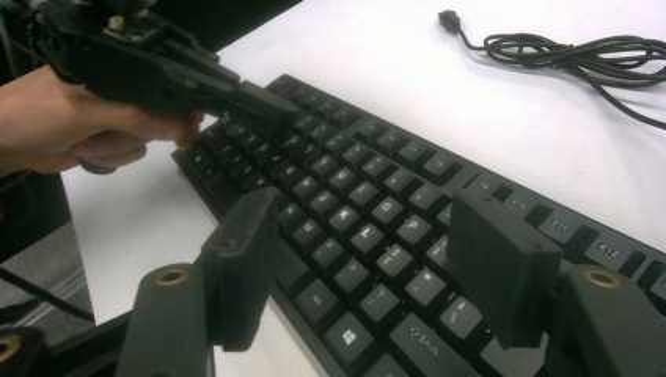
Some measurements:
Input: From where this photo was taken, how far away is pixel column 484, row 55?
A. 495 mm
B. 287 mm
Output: B. 287 mm
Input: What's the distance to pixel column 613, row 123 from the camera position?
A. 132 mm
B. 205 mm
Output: B. 205 mm
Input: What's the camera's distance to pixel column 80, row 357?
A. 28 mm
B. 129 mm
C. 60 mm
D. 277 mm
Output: C. 60 mm
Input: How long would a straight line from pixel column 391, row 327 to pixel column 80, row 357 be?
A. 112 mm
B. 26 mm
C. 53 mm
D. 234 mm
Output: A. 112 mm
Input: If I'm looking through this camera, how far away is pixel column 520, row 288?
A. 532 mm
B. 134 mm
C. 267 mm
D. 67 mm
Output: D. 67 mm
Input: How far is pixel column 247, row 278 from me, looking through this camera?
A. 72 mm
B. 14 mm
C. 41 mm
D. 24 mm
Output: A. 72 mm
